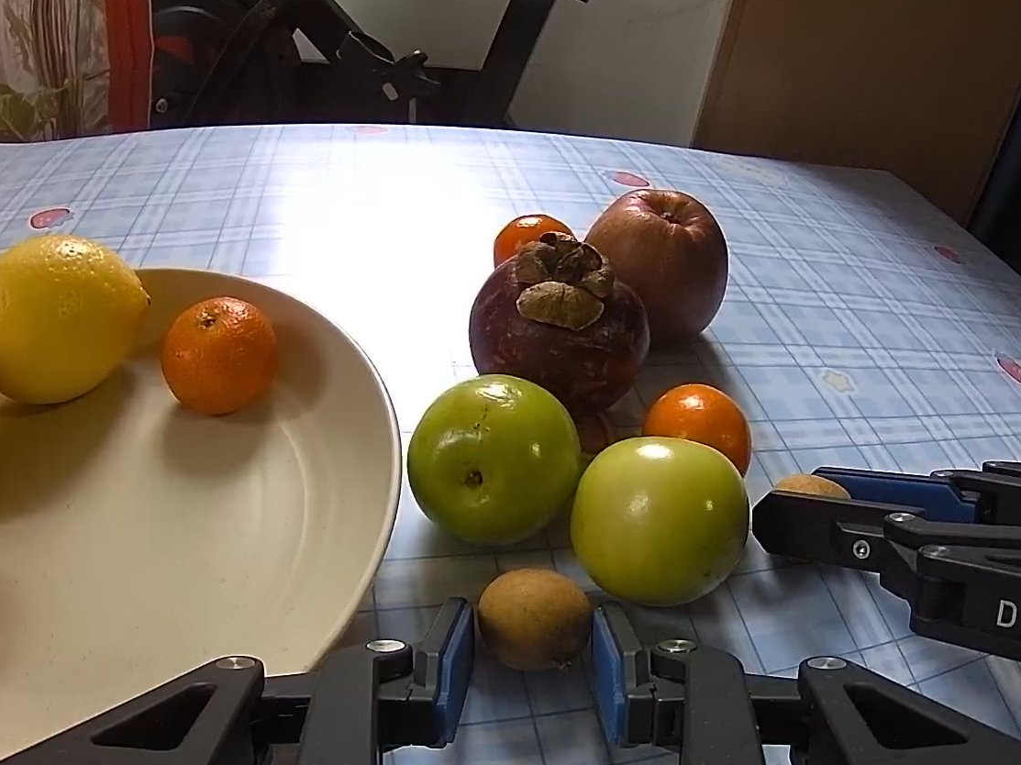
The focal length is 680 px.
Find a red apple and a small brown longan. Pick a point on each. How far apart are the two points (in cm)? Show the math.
Red apple: at (658, 264), depth ≈ 24.2 cm
Small brown longan: at (536, 619), depth ≈ 14.2 cm
Gap in the image plane ≈ 11.4 cm
Depth gap = 24.2 − 14.2 = 10.0 cm
Straight-line distance = √(gap in the image plane² + depth gap²) = √(11.4² + 10.0²) = 15.2 cm
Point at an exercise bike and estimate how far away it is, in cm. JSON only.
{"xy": [374, 51], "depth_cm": 76.2}
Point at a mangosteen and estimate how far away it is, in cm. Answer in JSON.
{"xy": [559, 333], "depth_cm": 19.8}
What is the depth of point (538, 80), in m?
1.16
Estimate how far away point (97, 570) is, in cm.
15.7
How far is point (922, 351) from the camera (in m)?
0.33
